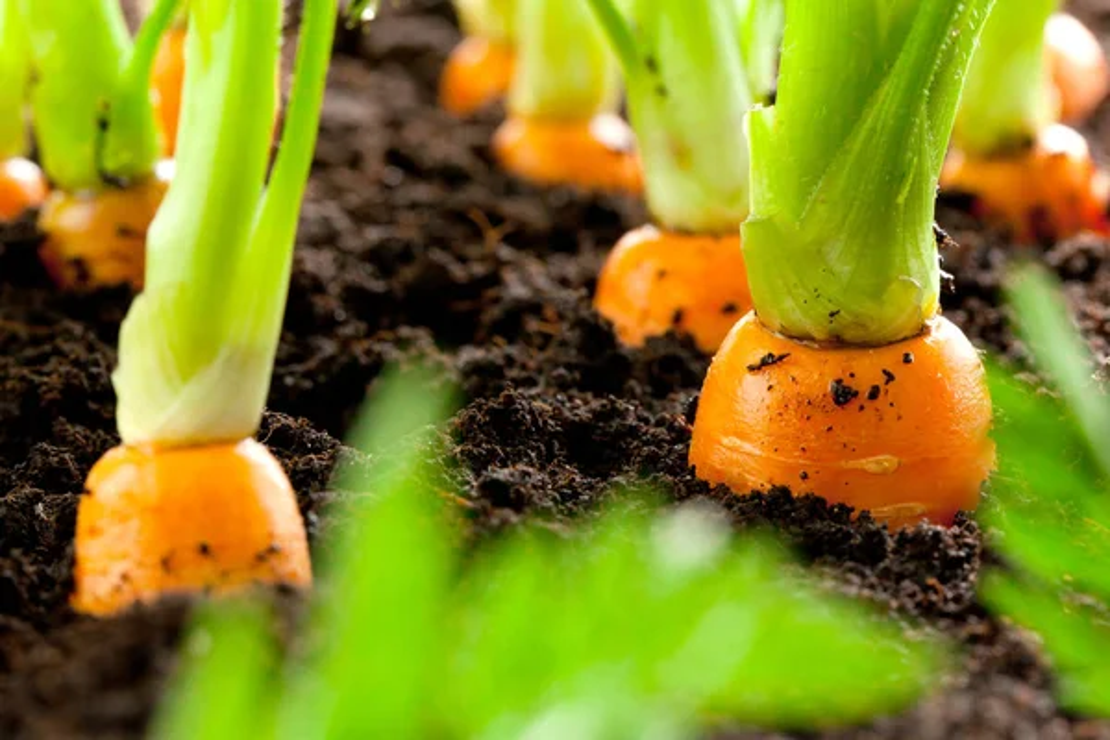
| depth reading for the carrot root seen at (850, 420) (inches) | 12.7 |
